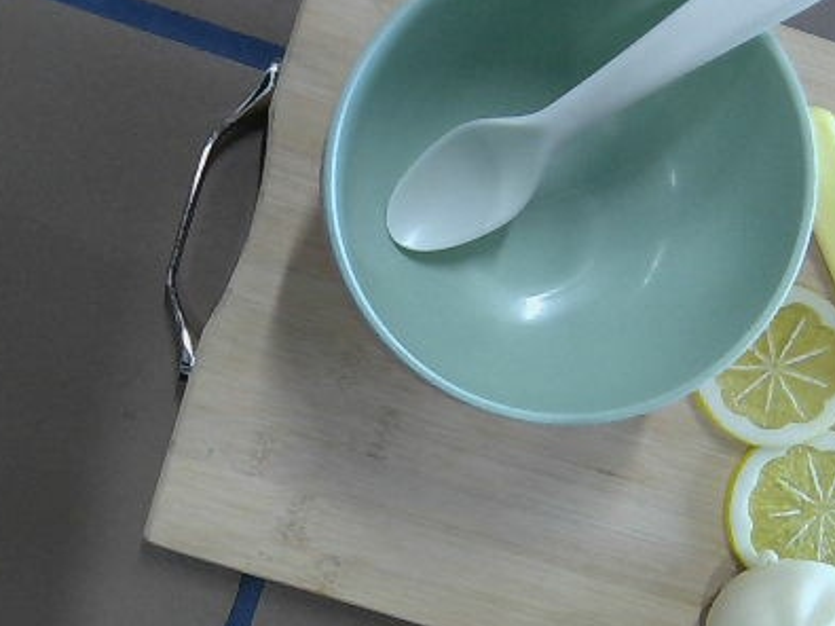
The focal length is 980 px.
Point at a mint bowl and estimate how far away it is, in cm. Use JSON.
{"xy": [567, 233], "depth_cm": 32.6}
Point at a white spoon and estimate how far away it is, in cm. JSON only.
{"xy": [487, 178], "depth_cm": 30.7}
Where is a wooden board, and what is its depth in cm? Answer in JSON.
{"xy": [400, 508], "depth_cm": 35.2}
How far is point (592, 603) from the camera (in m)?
0.358
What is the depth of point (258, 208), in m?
0.341
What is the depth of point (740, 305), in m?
0.284
